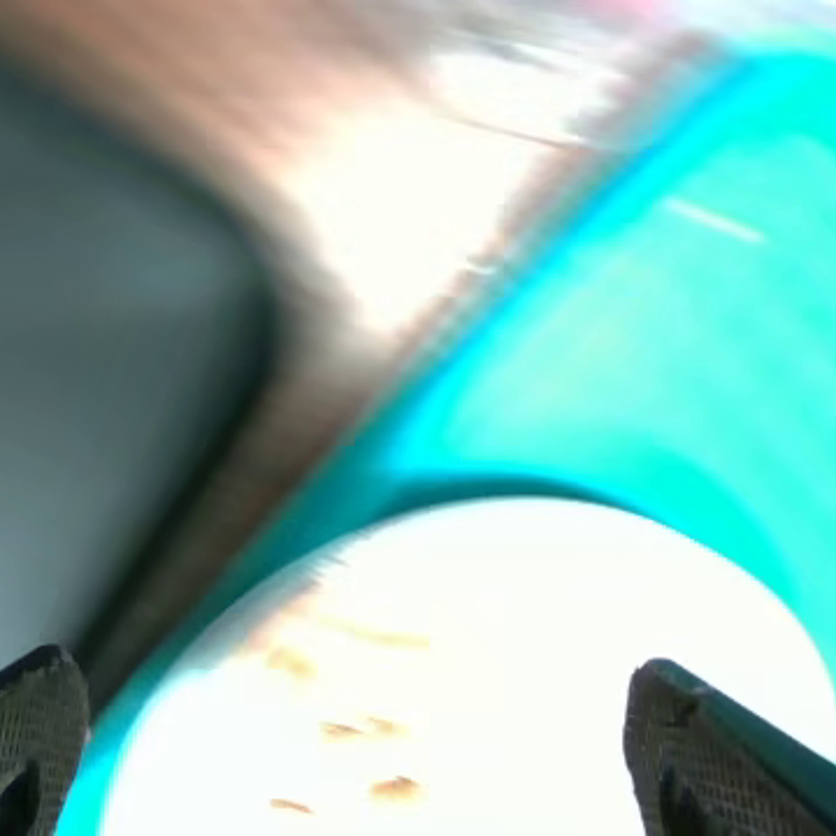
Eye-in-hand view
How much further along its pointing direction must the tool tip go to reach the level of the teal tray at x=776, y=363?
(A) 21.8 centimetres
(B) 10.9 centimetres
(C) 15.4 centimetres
(B) 10.9 centimetres
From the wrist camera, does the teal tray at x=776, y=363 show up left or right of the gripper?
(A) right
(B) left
(A) right
